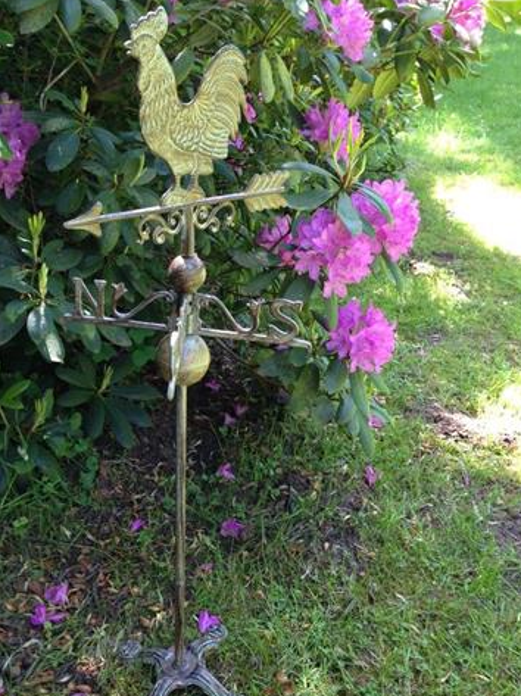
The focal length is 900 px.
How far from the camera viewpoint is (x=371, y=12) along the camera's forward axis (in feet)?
6.85

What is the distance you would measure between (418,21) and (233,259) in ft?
2.24

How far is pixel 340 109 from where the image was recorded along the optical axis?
202 centimetres

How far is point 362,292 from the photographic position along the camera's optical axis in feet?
12.6

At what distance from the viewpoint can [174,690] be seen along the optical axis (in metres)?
1.87

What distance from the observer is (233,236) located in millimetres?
2303

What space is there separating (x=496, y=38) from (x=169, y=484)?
987cm

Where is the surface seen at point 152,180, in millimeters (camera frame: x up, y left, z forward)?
(363, 234, 1949)

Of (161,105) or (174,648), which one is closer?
(161,105)

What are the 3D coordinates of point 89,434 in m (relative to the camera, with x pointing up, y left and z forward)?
(-0.21, 0.42, 2.19)

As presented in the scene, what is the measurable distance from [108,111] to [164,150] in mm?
735

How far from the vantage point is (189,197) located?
4.83 feet

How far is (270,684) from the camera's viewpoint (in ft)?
6.36

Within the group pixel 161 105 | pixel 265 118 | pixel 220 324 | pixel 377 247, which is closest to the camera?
pixel 161 105

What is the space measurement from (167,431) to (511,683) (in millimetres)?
1080

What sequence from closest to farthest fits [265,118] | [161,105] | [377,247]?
[161,105], [377,247], [265,118]

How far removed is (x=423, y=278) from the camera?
4037 millimetres

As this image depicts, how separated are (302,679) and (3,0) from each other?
1.56 m

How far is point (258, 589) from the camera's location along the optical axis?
7.09ft

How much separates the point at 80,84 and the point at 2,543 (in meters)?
1.09

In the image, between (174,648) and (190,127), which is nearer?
(190,127)

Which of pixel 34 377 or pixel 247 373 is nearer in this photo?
pixel 34 377

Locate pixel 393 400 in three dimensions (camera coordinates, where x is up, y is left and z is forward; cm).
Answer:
(-18, -44, 303)
